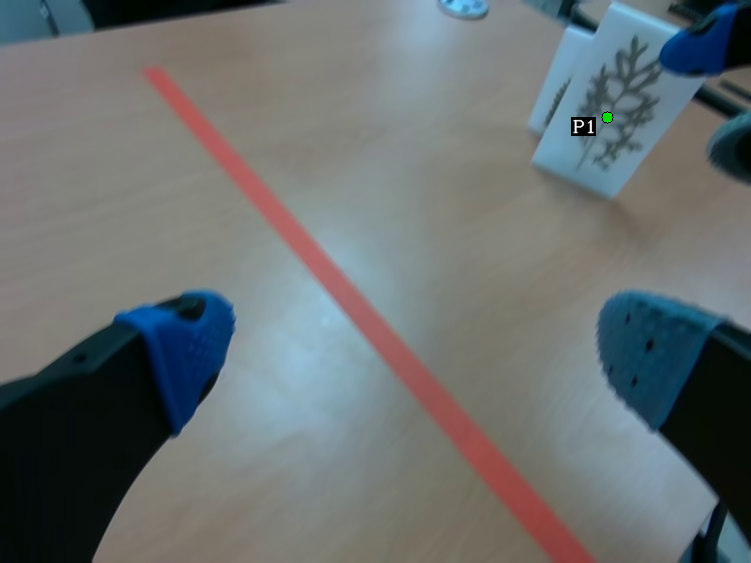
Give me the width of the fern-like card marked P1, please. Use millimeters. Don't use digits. eighty-three millimetres
